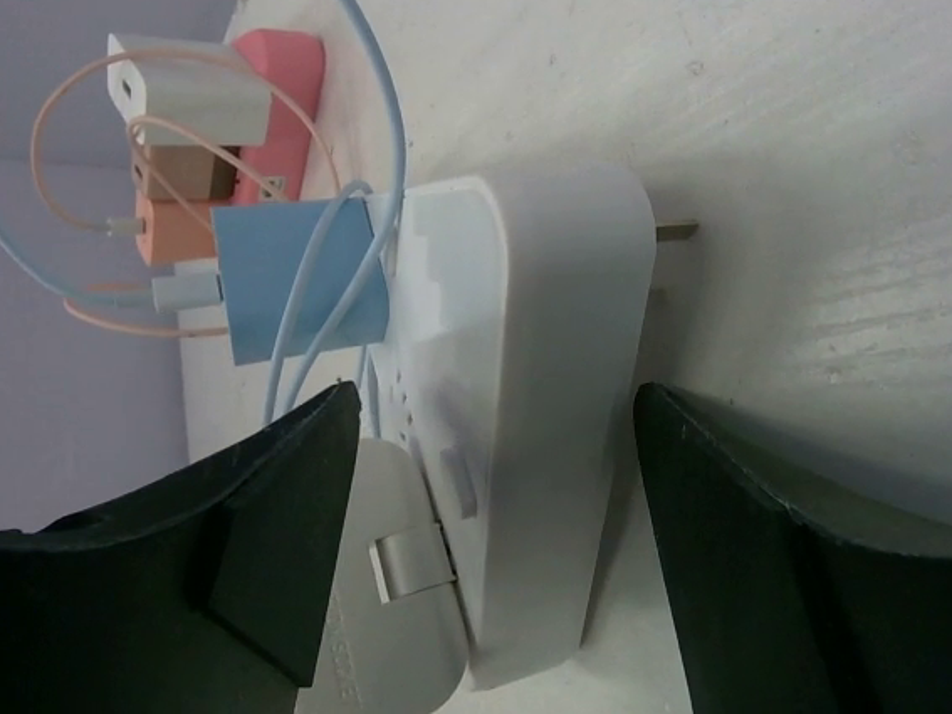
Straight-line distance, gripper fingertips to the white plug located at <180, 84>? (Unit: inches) Looks like 9 in.
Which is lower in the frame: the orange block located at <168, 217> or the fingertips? In the frame, the fingertips appear lower than the orange block located at <168, 217>.
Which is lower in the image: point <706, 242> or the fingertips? The fingertips are lower in the image.
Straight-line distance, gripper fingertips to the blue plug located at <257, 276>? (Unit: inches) Looks like 3 in.
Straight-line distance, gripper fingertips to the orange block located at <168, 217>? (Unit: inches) Looks like 11 in.
